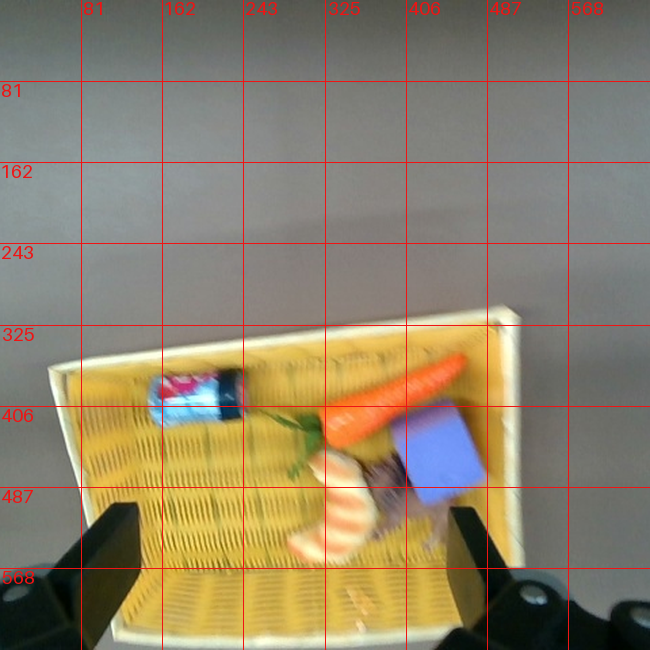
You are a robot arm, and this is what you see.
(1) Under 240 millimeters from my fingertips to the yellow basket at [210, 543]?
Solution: no
